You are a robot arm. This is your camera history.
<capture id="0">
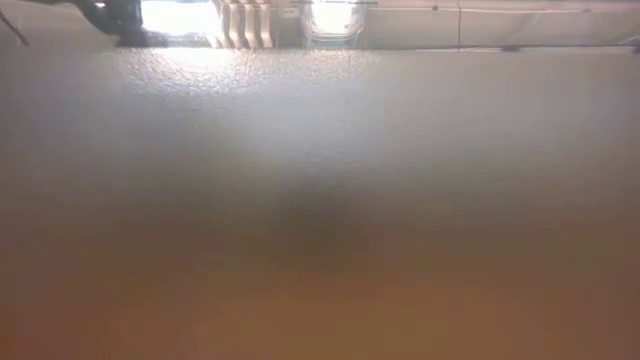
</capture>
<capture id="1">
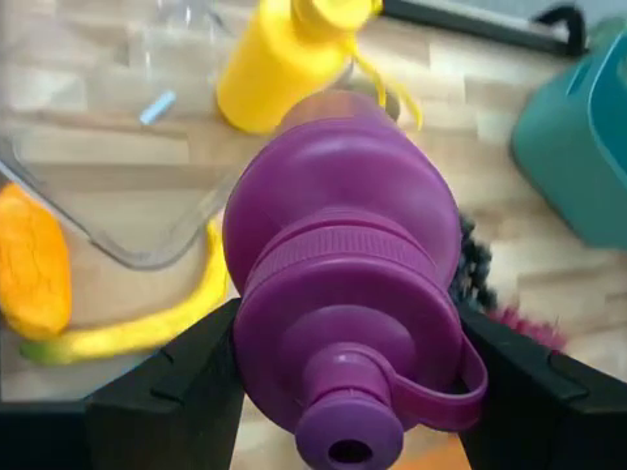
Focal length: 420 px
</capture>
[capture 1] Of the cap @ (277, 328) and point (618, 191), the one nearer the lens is the cap @ (277, 328).
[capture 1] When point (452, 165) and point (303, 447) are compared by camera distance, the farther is point (452, 165).
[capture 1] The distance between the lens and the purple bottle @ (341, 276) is 0.077 m.
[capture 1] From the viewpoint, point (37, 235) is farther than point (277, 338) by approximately 0.213 m.
